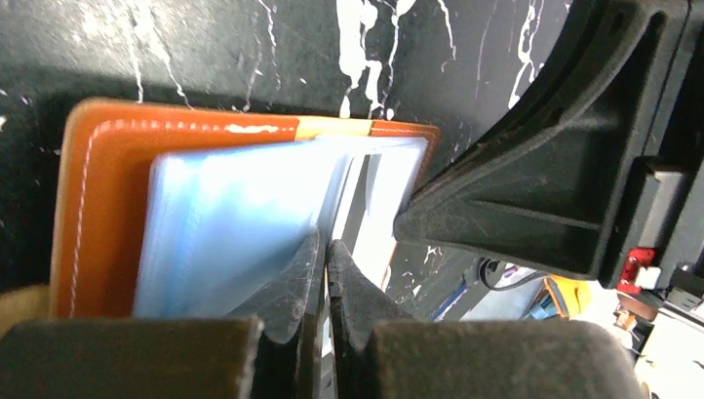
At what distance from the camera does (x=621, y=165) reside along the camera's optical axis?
146 millimetres

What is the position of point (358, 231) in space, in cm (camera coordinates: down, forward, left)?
(1.3, 17.3, -0.2)

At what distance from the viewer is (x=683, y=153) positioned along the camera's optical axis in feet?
0.465

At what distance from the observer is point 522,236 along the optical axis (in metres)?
0.181

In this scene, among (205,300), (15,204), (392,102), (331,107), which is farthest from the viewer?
(392,102)

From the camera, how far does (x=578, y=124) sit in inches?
5.86

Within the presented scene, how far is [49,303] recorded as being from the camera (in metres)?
0.089

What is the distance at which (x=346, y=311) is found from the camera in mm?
81

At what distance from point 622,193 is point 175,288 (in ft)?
0.489

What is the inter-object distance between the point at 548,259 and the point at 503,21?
0.112m

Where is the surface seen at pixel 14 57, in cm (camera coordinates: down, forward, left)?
(-2.5, 7.0, 6.0)

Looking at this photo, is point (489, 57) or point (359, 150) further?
point (489, 57)

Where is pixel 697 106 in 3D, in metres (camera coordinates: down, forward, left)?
(-0.029, 0.135, -0.108)

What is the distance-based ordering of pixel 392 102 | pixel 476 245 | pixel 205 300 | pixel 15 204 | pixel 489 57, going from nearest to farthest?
pixel 15 204 → pixel 205 300 → pixel 392 102 → pixel 476 245 → pixel 489 57

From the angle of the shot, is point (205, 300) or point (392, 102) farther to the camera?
point (392, 102)

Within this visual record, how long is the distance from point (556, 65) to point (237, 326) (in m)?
0.167

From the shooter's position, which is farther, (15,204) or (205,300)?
(205,300)

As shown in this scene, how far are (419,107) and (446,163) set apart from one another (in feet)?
0.181

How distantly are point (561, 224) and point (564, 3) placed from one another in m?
0.147

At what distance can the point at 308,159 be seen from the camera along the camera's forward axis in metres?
0.128

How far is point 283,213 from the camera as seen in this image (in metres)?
0.129

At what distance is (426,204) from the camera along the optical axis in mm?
181

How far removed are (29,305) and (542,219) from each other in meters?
0.173
